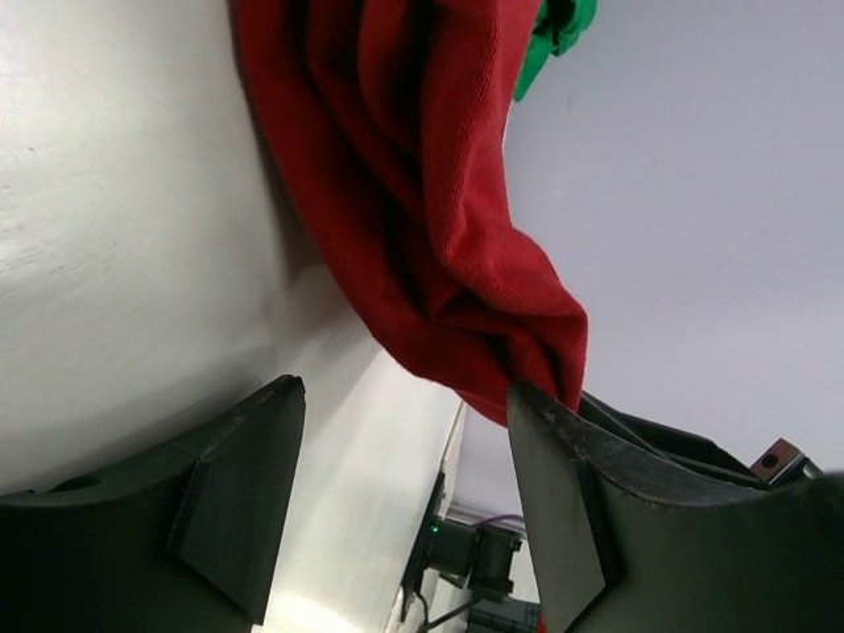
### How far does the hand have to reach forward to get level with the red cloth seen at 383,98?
0.023 m from the fingertips.

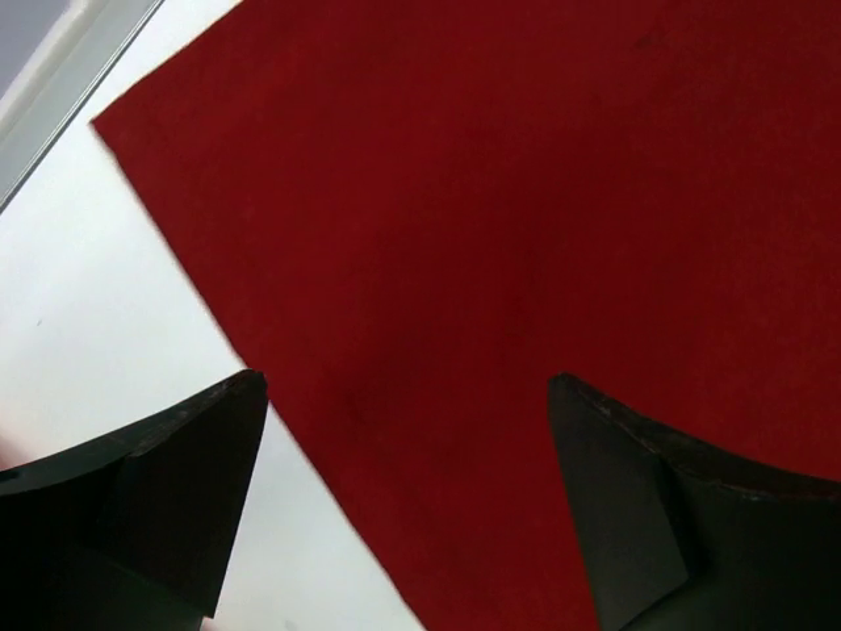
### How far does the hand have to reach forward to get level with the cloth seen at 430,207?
0.094 m from the fingertips.

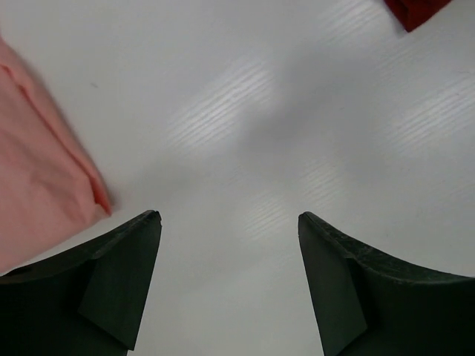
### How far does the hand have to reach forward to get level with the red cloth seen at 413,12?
0.134 m from the fingertips.

